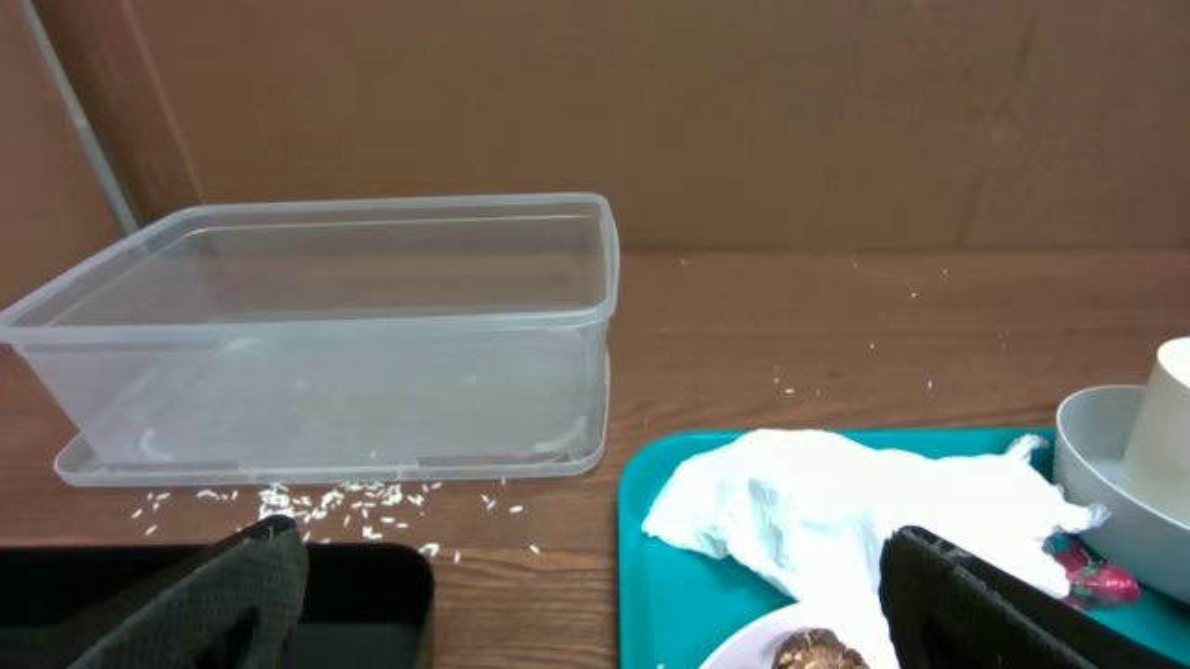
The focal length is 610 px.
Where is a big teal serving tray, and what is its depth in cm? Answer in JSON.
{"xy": [692, 595], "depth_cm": 26.9}
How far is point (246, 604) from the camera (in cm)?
7.9
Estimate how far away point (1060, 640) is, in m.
0.061
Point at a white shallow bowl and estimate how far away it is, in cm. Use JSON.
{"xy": [1142, 539], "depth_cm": 25.1}
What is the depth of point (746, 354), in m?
0.443
